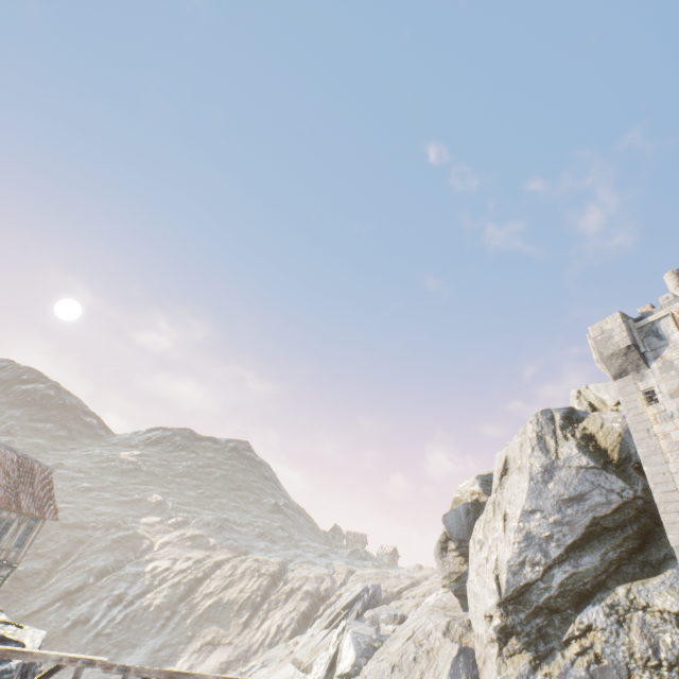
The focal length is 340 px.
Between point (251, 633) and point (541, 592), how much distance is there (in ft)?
119

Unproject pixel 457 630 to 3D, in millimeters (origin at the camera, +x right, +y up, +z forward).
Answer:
(7154, -17612, 20531)

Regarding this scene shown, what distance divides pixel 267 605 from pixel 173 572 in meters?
14.7

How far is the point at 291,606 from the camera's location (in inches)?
1654

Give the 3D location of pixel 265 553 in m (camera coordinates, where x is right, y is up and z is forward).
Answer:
(-13.49, -39.10, 62.09)

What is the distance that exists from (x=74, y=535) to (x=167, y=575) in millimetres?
16006

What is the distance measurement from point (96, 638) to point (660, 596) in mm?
45852

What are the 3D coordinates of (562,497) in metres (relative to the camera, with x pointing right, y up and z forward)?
(10.54, -7.43, 16.02)

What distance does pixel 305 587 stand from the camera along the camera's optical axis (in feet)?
154

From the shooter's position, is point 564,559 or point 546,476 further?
point 546,476

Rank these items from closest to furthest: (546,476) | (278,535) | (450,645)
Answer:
(546,476), (450,645), (278,535)

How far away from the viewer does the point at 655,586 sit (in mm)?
12531

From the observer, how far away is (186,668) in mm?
31984

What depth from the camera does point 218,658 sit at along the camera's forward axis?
3359 centimetres

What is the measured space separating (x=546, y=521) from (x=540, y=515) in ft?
1.17

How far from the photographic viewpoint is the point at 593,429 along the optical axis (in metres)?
17.9

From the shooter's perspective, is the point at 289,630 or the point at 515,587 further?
the point at 289,630

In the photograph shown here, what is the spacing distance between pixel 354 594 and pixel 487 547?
1963 cm

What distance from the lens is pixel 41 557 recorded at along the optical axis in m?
42.3

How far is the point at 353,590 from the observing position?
3350cm

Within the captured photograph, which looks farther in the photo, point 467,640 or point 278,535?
point 278,535

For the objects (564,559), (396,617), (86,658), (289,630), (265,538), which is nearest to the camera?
(86,658)

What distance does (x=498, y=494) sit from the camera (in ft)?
67.7
